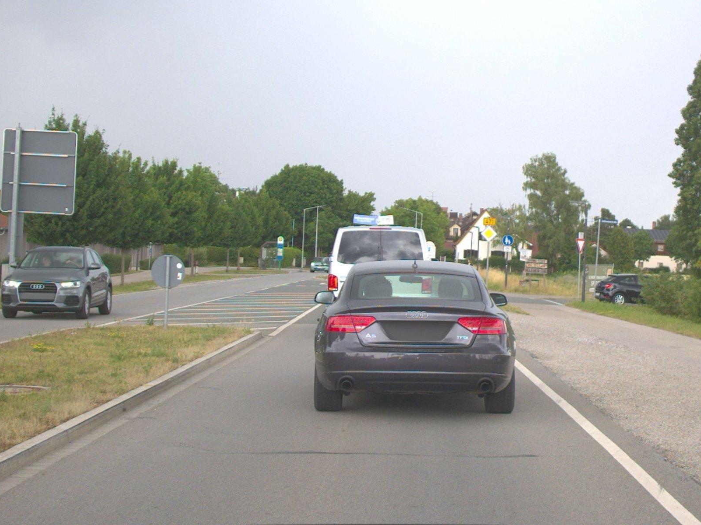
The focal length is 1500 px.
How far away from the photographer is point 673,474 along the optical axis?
1026 cm

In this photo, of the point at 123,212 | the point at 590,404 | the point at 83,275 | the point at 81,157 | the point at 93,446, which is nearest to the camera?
the point at 93,446

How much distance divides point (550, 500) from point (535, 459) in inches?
67.4

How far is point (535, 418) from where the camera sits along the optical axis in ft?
44.9

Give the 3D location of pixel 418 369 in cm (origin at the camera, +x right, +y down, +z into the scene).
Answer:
(57, 89, 1253)

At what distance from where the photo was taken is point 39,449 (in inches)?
406

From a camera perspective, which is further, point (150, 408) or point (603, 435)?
point (150, 408)

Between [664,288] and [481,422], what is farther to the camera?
[664,288]

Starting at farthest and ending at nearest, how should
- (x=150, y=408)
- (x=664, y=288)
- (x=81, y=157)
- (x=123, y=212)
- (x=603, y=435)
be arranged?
(x=123, y=212)
(x=664, y=288)
(x=81, y=157)
(x=150, y=408)
(x=603, y=435)

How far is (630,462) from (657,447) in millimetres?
1511

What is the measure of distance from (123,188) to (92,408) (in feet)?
168

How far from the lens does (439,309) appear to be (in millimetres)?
12595

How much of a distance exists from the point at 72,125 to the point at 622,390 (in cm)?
4936

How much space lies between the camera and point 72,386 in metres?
15.5

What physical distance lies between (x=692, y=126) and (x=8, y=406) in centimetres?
6118

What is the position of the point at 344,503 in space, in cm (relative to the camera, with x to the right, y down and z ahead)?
(-4, 143, 898)

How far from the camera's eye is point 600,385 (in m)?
18.4

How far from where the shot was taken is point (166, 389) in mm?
15221

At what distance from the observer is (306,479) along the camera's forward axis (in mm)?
9785

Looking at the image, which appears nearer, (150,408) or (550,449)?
(550,449)

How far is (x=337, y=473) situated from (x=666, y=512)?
2.29m

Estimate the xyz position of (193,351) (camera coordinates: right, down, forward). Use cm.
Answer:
(-214, 121, 2059)

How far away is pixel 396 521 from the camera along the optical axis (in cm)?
841
